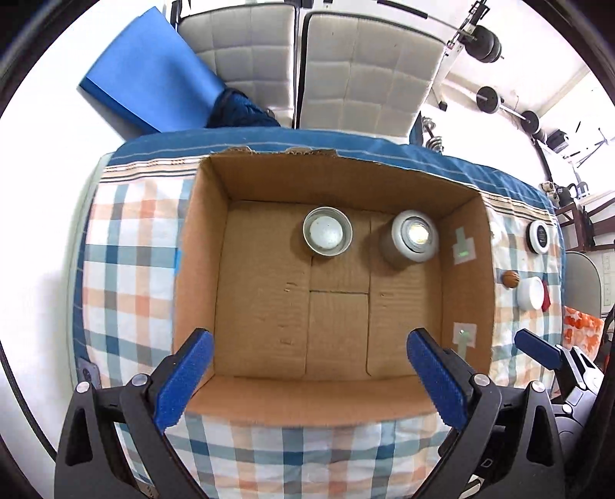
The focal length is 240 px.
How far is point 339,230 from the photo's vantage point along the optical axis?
0.29 metres

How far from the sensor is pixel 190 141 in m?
0.32

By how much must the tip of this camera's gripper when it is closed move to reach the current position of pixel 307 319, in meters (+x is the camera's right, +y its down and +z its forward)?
(-0.001, 0.038, 0.153)

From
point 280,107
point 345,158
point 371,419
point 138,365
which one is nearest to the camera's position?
point 371,419

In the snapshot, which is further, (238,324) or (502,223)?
(502,223)

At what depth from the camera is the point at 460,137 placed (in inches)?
49.28

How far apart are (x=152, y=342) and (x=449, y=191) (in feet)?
1.44

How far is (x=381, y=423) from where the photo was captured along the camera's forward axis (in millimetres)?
267

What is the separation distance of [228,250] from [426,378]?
10.38 inches

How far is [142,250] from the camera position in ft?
0.92

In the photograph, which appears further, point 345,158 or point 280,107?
point 280,107

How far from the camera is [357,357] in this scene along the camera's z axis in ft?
0.92

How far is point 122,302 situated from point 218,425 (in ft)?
0.74

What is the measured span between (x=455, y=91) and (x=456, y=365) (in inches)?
93.78

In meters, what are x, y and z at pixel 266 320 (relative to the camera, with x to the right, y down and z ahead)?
(-0.052, 0.073, 0.279)

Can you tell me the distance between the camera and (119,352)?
0.25m

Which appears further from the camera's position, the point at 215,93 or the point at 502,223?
the point at 215,93

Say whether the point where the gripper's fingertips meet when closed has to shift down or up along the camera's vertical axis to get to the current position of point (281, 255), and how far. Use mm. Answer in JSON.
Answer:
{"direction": "up", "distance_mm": 41}

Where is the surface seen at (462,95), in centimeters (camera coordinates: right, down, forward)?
(138.2, -148.8, 138.4)

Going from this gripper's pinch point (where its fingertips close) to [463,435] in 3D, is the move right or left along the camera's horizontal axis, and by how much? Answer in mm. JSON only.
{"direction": "right", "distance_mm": 45}

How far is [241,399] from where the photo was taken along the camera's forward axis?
0.20 meters

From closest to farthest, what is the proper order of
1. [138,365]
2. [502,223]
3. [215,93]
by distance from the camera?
1. [138,365]
2. [502,223]
3. [215,93]

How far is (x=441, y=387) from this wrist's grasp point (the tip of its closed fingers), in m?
0.08

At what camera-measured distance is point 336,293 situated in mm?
296

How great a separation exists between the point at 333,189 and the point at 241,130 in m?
0.20

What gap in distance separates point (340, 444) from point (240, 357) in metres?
0.19

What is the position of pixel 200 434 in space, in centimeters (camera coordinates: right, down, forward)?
(-15.6, 25.1, 24.4)
